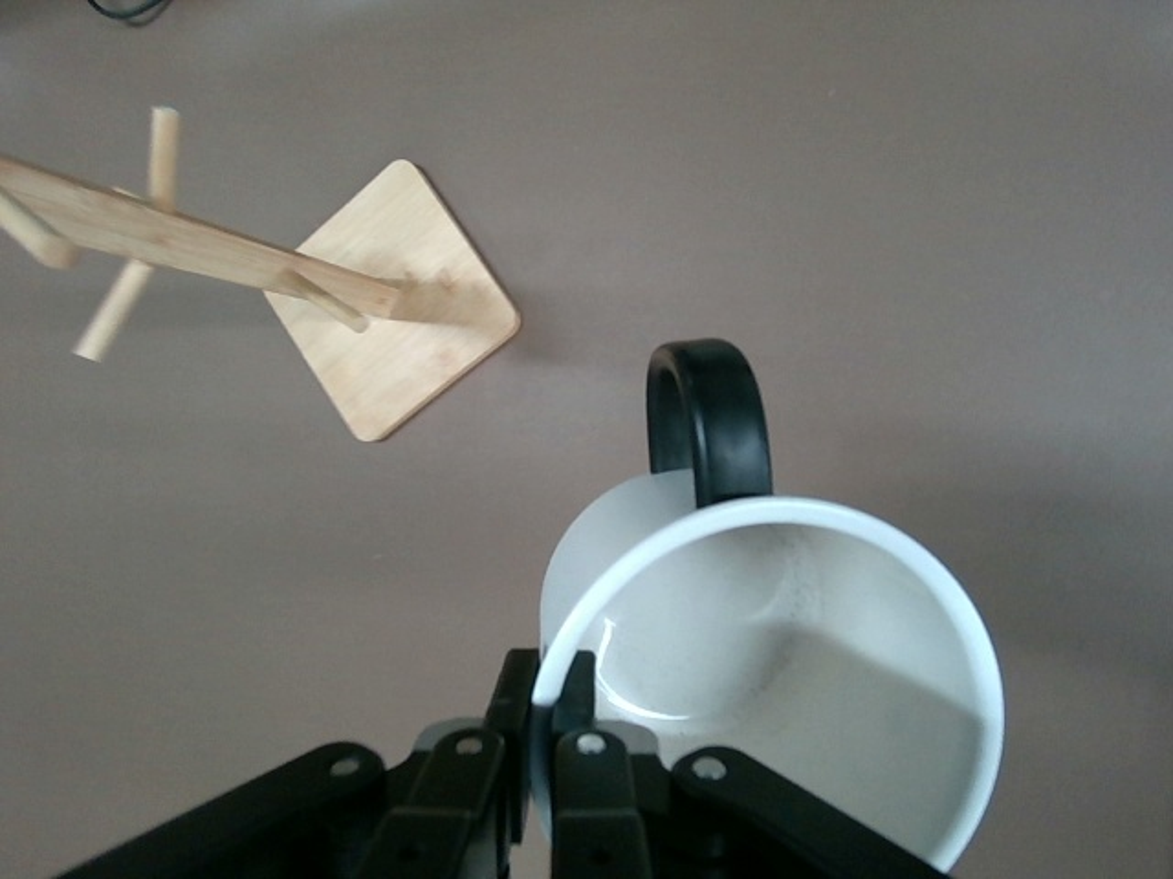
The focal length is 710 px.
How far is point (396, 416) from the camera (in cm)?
54.3
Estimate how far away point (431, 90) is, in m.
0.534
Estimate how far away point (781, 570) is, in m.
0.201
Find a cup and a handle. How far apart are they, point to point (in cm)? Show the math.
Cup: pixel (789, 630), depth ≈ 20.5 cm
Handle: pixel (706, 420), depth ≈ 13.9 cm
Offset across the image ≈ 6.8 cm
Depth offset = 20.5 − 13.9 = 6.6 cm
Total distance = √(offset across the image² + depth offset²) = √(6.8² + 6.6²) = 9.5 cm
